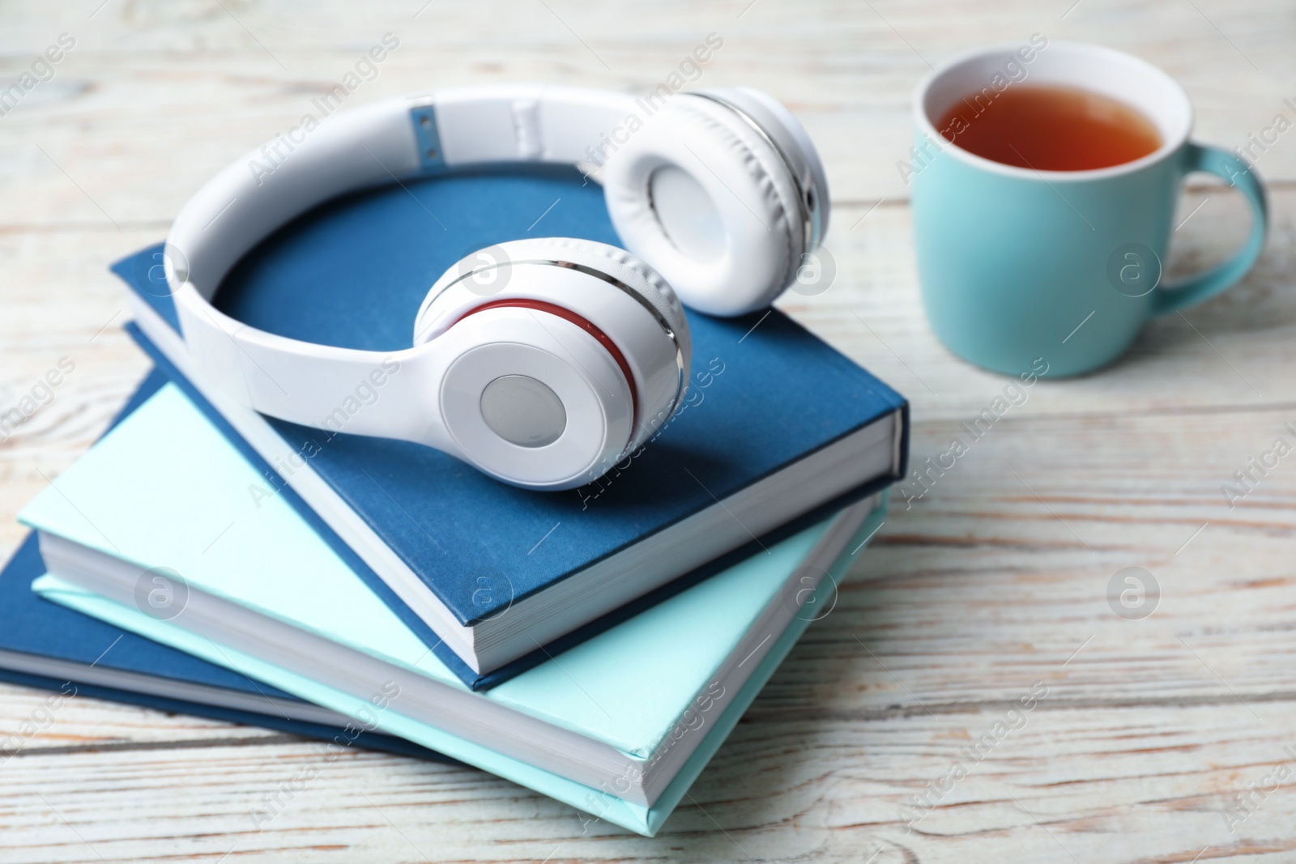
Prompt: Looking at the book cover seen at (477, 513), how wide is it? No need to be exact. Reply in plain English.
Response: roughly 5 inches

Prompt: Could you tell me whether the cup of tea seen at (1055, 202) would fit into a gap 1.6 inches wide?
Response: no

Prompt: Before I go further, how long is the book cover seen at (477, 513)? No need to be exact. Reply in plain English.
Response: Approximately 9 inches.

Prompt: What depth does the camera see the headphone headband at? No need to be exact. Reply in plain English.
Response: I'd say 22 inches.

